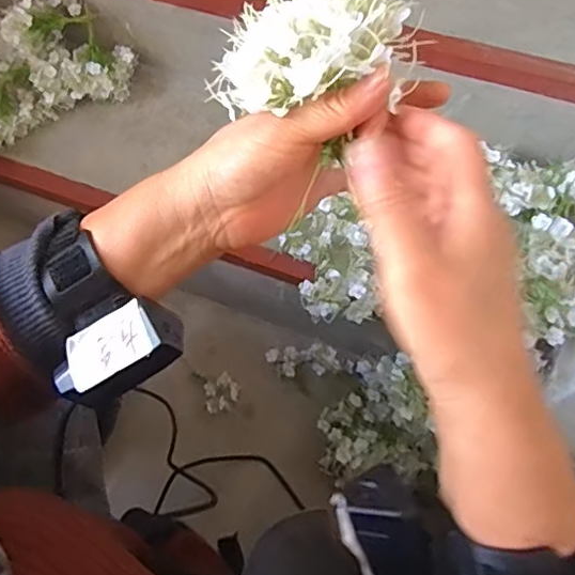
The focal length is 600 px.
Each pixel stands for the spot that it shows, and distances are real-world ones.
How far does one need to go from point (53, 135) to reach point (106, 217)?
606 millimetres

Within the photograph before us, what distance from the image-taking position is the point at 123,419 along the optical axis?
33.20 inches

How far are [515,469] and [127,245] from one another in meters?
0.198

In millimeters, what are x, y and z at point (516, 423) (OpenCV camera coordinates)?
(87, 50, 270)

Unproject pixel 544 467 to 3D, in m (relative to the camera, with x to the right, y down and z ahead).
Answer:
(0.097, 0.067, 0.275)

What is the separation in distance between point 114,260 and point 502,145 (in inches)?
24.55

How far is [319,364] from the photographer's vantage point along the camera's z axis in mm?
868

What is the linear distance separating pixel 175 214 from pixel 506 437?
175mm

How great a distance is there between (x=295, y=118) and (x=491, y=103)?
1.804 ft

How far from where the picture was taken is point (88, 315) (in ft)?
1.038

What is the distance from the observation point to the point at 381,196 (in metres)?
0.269

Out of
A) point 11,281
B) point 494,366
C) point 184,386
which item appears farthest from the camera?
point 184,386

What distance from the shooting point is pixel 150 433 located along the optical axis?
0.842m

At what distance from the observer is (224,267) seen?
86.5 centimetres

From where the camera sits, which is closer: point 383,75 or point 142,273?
point 383,75

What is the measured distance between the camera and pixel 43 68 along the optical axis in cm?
77.3

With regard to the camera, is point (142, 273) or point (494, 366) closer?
point (494, 366)

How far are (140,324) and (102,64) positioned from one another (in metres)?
0.622

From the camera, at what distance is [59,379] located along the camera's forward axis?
31.2 cm

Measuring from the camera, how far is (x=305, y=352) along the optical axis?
90.7cm

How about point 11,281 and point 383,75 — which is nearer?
point 383,75

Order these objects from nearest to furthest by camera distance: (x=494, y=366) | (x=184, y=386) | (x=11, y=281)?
(x=494, y=366) < (x=11, y=281) < (x=184, y=386)

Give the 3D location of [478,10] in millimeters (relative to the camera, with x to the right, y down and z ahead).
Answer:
(234, -352, 752)
